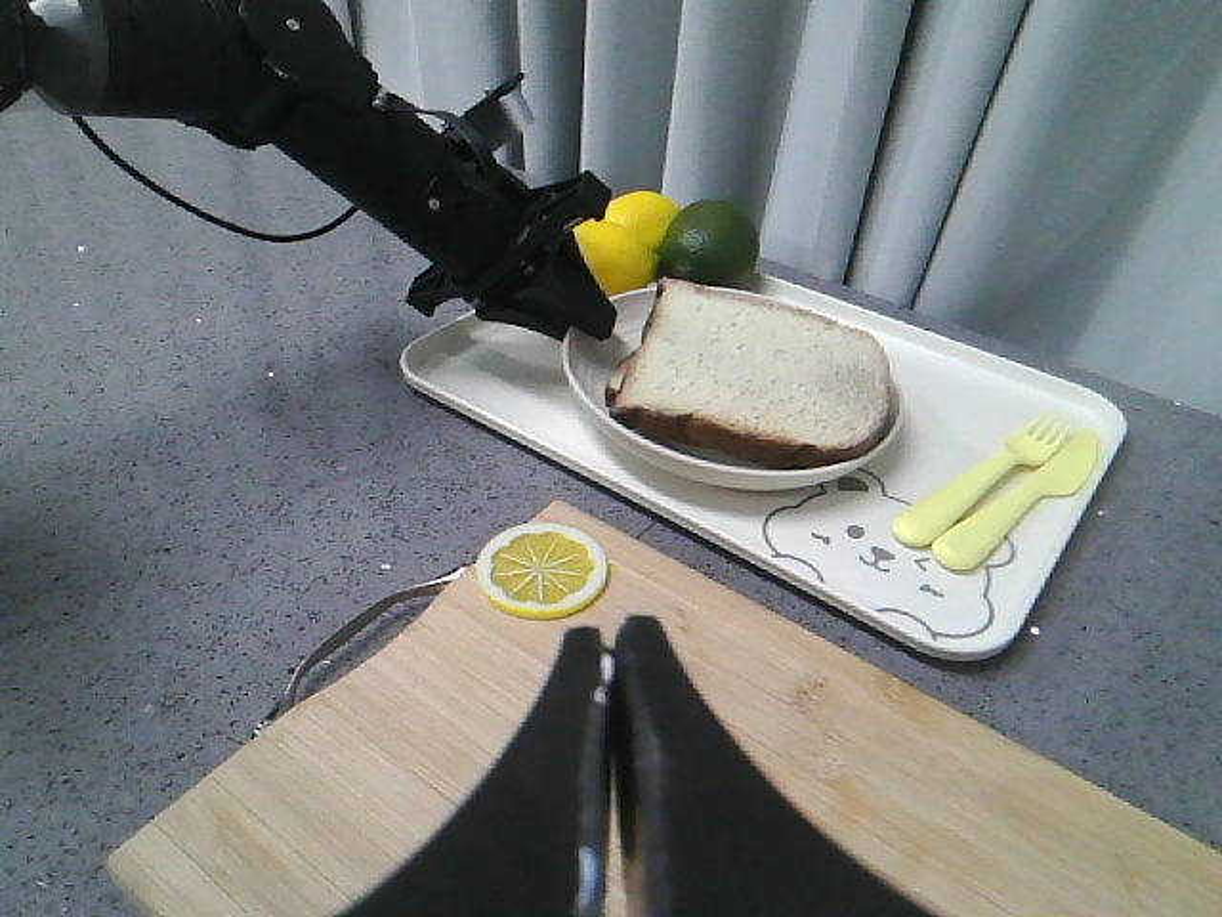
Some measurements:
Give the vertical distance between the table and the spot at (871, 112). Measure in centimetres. Its height is 12.6 centimeters.
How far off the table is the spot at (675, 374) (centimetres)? It's 4.8 centimeters up.
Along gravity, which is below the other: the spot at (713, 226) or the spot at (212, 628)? It's the spot at (212, 628).
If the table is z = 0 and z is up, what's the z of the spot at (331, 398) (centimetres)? Its height is 0.0 centimeters.
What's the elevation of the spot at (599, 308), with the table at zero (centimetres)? It's 5.9 centimeters up.
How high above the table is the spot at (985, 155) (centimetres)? Its height is 11.6 centimeters.
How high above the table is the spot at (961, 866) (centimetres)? Its height is 1.8 centimeters.
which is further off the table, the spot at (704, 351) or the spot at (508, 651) It's the spot at (704, 351).
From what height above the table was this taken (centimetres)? The camera is at 31.6 centimeters.
